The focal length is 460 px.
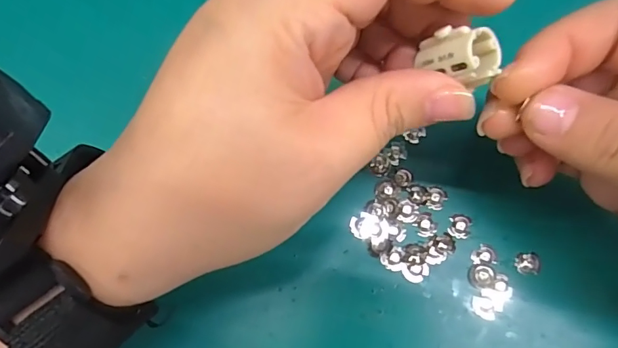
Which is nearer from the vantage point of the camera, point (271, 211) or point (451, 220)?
point (271, 211)

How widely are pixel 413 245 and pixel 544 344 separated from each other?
95 millimetres

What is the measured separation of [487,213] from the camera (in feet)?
0.661

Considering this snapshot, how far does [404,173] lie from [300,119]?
0.328ft

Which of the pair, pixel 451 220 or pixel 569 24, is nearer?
pixel 569 24

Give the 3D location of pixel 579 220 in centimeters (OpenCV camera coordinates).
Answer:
(10.8, 1.9, 18.4)

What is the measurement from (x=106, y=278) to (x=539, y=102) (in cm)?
13.0

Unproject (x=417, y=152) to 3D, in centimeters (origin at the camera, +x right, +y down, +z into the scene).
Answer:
(5.0, -1.0, 21.1)

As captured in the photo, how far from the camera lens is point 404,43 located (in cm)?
15.2

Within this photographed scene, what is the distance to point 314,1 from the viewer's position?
0.361ft

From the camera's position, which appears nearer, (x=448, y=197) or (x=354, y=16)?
(x=354, y=16)

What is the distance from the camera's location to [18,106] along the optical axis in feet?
0.366

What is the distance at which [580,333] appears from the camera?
0.215 m

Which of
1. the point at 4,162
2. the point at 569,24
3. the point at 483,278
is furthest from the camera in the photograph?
the point at 483,278

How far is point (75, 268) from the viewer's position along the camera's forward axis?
123 mm

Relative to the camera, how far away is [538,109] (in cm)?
13.4

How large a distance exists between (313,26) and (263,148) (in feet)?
0.105

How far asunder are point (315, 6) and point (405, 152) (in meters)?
0.113

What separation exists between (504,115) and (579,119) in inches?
0.79

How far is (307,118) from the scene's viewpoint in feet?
0.389

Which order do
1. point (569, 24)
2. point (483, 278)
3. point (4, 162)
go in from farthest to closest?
1. point (483, 278)
2. point (569, 24)
3. point (4, 162)

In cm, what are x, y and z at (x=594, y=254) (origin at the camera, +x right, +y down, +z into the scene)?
(11.5, 3.3, 18.7)

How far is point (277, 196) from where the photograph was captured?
116 millimetres
